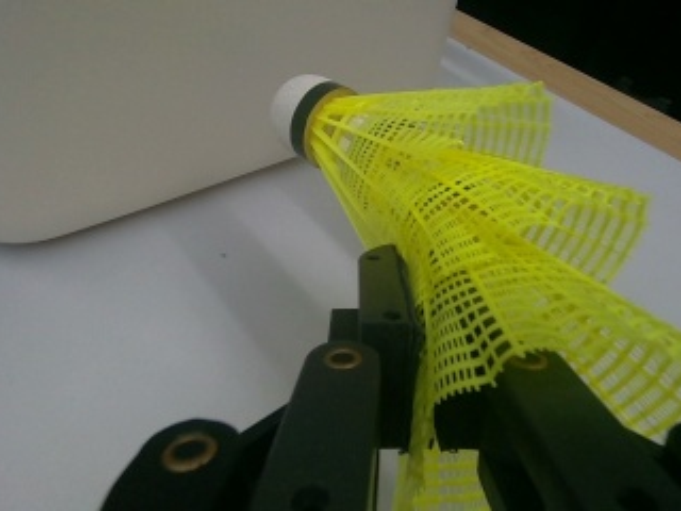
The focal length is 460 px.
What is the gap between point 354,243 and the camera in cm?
20.7

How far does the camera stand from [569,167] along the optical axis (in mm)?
259

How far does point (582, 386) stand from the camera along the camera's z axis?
0.061m

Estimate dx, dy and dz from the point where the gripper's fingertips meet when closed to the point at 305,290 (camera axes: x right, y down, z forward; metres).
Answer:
(-0.030, 0.008, 0.077)

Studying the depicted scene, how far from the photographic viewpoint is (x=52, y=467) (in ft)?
0.457

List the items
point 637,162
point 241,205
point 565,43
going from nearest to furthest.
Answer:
point 241,205
point 637,162
point 565,43

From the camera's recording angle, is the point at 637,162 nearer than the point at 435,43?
No

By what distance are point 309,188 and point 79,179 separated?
97 mm

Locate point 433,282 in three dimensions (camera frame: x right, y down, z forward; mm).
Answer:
(17, 5, 83)

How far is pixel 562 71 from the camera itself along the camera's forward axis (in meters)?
0.380

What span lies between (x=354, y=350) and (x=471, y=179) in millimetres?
51

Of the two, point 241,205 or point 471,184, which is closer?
point 471,184

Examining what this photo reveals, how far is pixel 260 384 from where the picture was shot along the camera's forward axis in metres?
0.160

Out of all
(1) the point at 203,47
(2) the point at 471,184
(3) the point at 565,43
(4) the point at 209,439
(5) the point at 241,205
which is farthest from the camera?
(3) the point at 565,43

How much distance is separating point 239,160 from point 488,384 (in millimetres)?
173

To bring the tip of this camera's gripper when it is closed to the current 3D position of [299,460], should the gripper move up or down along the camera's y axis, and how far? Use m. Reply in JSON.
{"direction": "down", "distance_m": 0.016}

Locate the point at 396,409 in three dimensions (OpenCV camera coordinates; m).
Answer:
(0.010, 0.026, 0.078)

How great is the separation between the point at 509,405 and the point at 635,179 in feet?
0.825

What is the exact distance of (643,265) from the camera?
0.691ft

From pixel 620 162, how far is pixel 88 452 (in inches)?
11.63

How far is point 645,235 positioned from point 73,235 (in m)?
0.267

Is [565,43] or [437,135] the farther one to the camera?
[565,43]

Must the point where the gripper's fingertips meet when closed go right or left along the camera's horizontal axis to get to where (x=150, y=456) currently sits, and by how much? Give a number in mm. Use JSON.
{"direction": "left", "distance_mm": 39}

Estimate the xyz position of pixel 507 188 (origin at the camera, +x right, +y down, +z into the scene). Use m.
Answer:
(0.038, -0.015, 0.102)

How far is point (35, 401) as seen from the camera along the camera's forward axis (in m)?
0.152

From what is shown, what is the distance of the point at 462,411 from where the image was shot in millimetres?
69

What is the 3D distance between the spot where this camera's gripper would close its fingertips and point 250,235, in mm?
111
